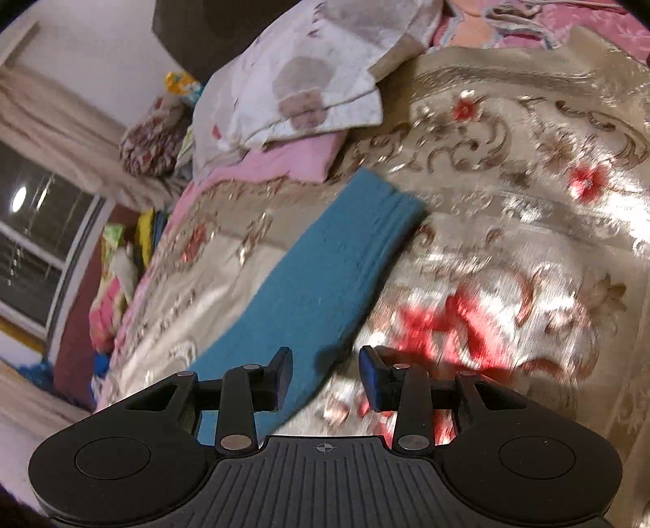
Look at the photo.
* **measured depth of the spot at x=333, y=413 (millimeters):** 148
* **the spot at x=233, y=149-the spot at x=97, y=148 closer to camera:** spot at x=233, y=149
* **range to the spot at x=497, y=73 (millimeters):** 159
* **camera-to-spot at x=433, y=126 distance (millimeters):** 197
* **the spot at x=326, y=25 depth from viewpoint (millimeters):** 239
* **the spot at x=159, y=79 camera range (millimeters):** 1266
